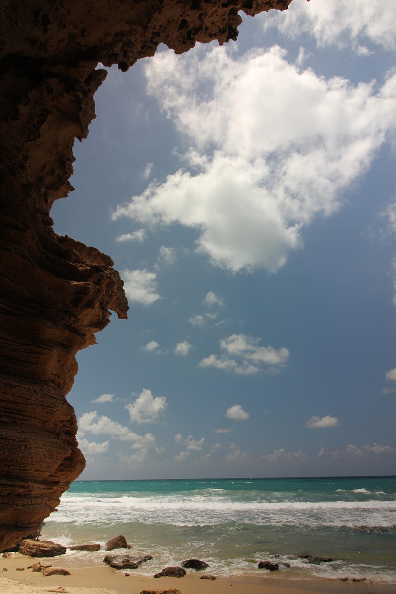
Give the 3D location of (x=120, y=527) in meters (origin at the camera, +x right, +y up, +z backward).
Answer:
(-3.78, -11.23, -15.06)

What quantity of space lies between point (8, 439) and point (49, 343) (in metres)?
1.59

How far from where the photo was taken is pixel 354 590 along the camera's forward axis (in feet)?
23.5

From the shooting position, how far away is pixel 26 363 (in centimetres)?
491

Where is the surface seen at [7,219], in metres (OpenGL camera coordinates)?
(-3.00, 1.23, -4.87)

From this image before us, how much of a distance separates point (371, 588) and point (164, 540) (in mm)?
7880

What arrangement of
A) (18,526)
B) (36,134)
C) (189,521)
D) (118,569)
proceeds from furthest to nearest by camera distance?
1. (189,521)
2. (118,569)
3. (36,134)
4. (18,526)

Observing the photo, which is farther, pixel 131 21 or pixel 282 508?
pixel 282 508

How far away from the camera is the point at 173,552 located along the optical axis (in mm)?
10484

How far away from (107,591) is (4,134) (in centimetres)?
971

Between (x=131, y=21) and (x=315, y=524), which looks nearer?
(x=131, y=21)

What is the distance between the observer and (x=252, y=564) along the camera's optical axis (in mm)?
9039

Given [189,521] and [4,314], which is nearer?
[4,314]

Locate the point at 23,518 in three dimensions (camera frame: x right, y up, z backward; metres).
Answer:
(-2.41, -3.05, -4.26)

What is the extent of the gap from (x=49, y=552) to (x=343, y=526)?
1256cm

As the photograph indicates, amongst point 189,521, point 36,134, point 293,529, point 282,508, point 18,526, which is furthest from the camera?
point 282,508

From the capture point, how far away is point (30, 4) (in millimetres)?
4109

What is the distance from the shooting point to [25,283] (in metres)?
5.14

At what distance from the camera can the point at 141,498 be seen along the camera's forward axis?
103ft

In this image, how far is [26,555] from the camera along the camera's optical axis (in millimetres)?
10273

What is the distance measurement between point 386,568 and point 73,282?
11379 millimetres

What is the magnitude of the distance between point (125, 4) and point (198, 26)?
1.24 m

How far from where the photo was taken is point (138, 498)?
3134 centimetres
